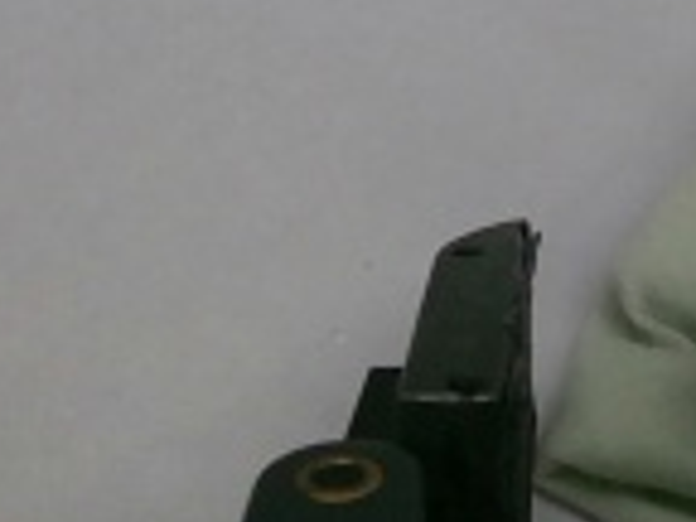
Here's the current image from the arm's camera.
[request] please estimate depth for point (408, 195)
Give it in cm. No need to be exact. Say it as you would aloud.
[reply] thirteen centimetres
[request] Give the depth of point (234, 94) relative to the camera. Give it in cm. No need to be exact. Say it as you would aloud.
[reply] fourteen centimetres
[request] distance camera point (548, 287)
Give it in cm. No need to be exact. Say it as you would aloud.
[reply] twelve centimetres
[request] What distance separates point (89, 364) from the camera, in cm? No need to be exact. Say it as you would aloud.
[reply] twelve centimetres
[request] Estimate, in the real 3D scene, the distance from point (364, 258) to point (408, 195). Give it in cm. No need to be exact. Say it as you would aloud.
[reply] one centimetre
[request] Please report the distance between the lens and point (461, 12). Give it in cm. No need to be exact. Say it as you would aloud.
[reply] fourteen centimetres
[request] Camera-to-point (128, 171) range, in cm? No need to be exact. Say it as you would aloud.
[reply] thirteen centimetres
